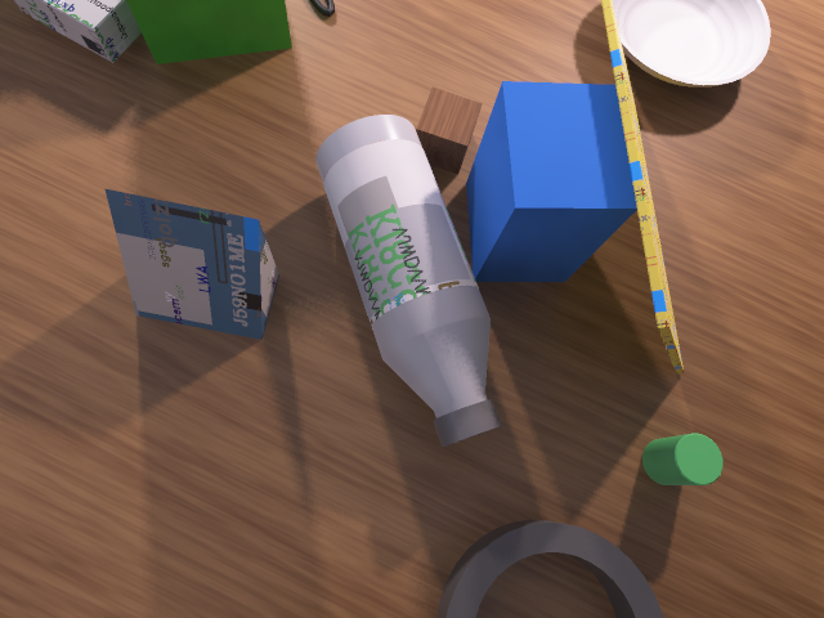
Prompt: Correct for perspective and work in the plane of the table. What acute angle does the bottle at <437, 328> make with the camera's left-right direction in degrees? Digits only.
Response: 71

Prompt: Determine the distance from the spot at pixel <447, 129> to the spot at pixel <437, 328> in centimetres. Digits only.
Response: 12.5

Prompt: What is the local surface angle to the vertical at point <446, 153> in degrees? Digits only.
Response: 0

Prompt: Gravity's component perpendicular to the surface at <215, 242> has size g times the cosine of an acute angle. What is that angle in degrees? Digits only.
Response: 62

